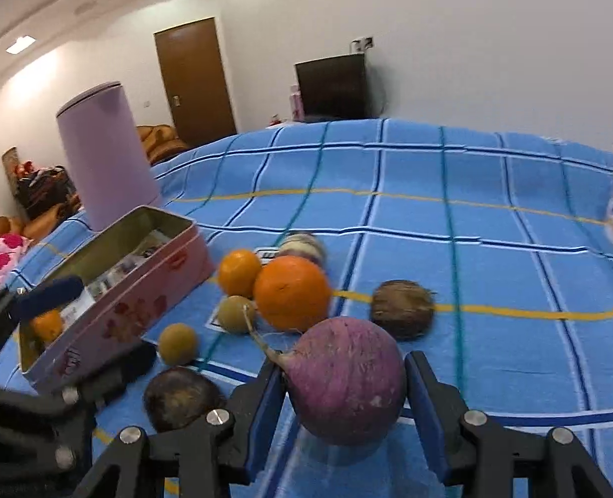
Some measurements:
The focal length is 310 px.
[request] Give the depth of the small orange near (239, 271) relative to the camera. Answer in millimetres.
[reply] 215 millimetres.
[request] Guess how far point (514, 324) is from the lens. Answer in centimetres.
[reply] 15.4 centimetres.
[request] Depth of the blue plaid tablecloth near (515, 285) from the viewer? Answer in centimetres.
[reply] 17.9 centimetres.
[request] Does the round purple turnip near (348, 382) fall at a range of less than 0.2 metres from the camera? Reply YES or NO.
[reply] YES.
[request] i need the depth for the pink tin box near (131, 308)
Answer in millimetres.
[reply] 206 millimetres.
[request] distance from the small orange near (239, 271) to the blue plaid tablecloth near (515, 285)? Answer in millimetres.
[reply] 198 millimetres.
